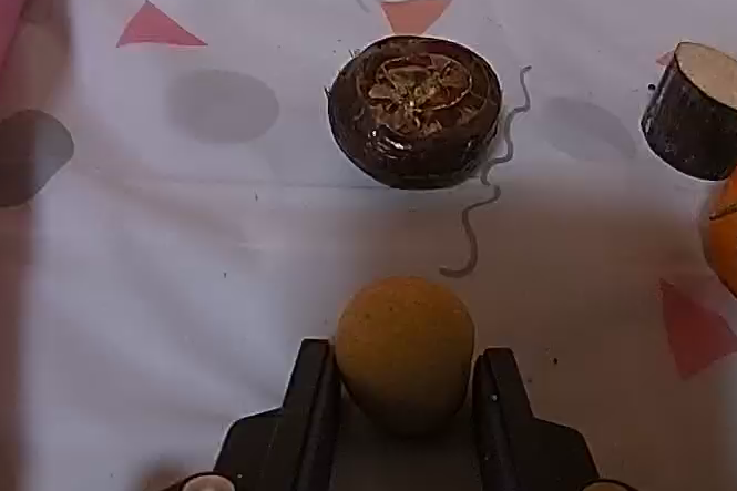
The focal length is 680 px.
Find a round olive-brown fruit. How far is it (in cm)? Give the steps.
Location: (405, 336)
Edges: (387, 430), (418, 277)
Apparent span = √((418 - 387)² + (430 - 277)²) = 156 px
Actual span ≈ 2.6 cm
Distance from the camera = focal length × actual span / apparent span = 680 × 2.6 / 156 = 11.3 cm
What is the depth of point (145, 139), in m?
0.156
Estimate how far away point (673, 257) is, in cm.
15.9
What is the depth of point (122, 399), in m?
0.109
